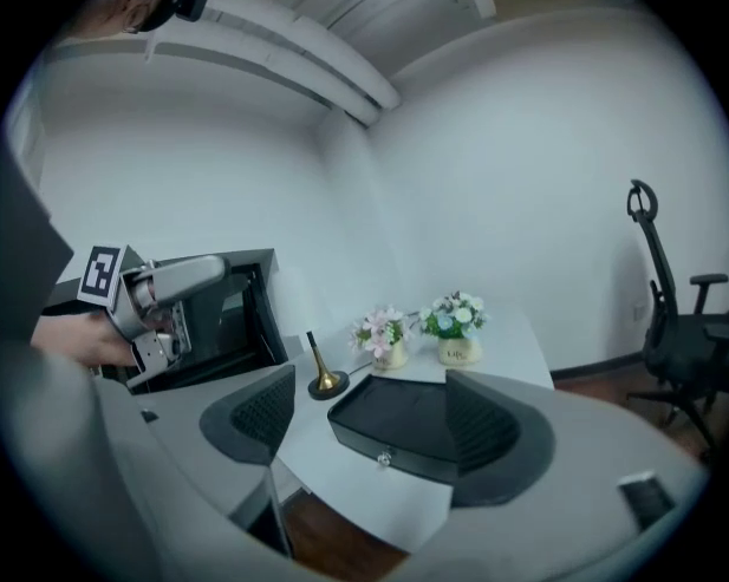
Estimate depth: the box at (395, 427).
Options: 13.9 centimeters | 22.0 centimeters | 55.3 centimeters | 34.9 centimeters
22.0 centimeters
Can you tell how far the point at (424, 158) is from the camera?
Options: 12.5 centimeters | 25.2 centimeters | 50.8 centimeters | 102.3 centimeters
102.3 centimeters
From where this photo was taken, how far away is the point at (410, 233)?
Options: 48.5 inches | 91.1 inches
48.5 inches
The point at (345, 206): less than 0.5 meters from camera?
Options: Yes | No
No
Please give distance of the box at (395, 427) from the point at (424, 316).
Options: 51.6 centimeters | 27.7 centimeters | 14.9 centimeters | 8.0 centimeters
27.7 centimeters
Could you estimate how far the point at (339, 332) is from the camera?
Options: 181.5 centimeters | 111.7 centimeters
111.7 centimeters
